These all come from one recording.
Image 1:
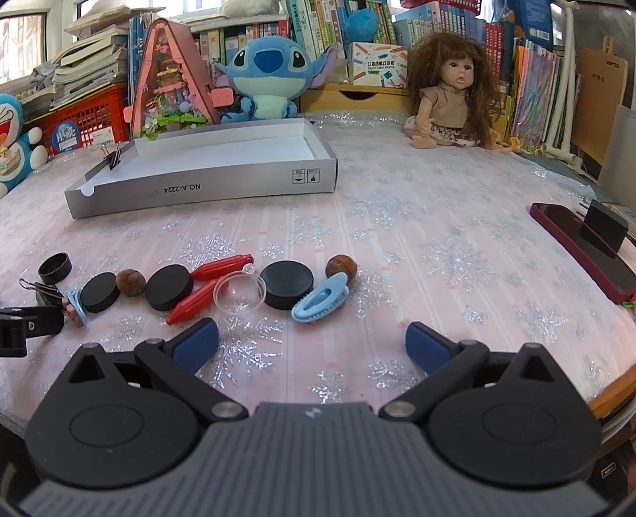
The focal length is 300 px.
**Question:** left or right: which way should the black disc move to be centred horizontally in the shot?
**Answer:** Right

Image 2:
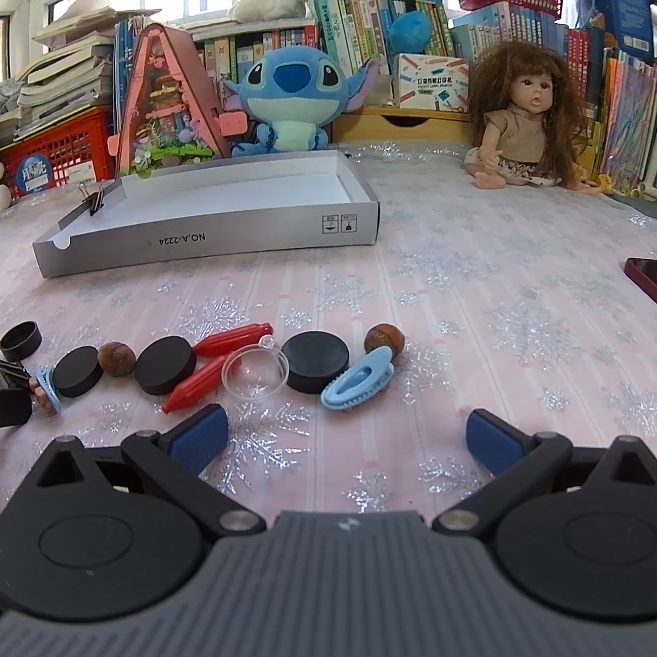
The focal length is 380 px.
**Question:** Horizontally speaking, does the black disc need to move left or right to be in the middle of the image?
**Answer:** Right

